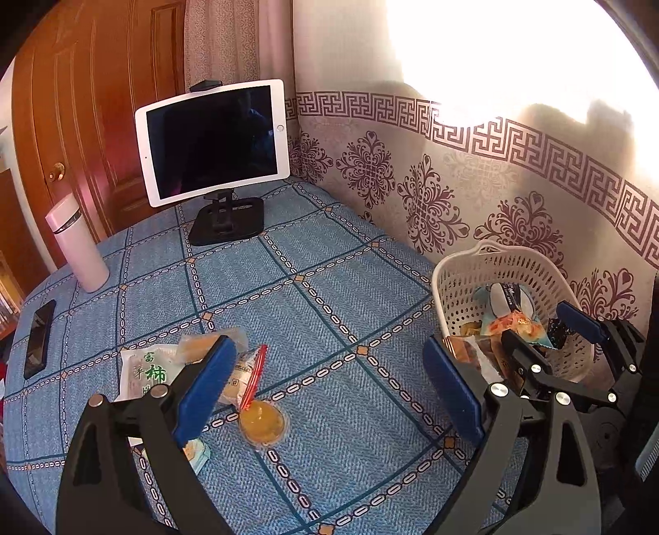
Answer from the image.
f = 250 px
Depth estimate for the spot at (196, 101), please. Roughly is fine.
Close to 27 cm.
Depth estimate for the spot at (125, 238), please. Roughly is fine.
Close to 41 cm.
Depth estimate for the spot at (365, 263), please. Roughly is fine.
Close to 35 cm.
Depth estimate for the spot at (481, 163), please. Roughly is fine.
Close to 22 cm.
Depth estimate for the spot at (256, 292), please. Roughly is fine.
Close to 31 cm.
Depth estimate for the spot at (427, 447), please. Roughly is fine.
Close to 16 cm.
